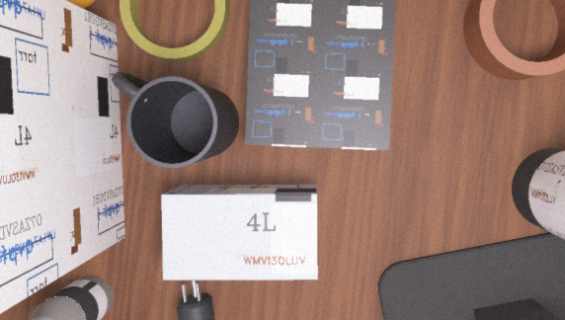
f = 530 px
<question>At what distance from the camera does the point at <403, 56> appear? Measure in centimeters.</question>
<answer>48.3cm.</answer>
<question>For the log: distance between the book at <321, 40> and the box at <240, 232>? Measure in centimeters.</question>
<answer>17.9cm.</answer>
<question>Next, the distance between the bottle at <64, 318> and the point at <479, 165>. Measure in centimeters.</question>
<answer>38.0cm.</answer>
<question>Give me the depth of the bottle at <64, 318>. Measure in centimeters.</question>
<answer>43.4cm.</answer>
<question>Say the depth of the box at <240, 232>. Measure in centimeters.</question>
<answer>43.4cm.</answer>
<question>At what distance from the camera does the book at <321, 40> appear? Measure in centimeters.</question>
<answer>46.1cm.</answer>
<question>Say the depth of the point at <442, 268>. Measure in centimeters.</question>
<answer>48.5cm.</answer>
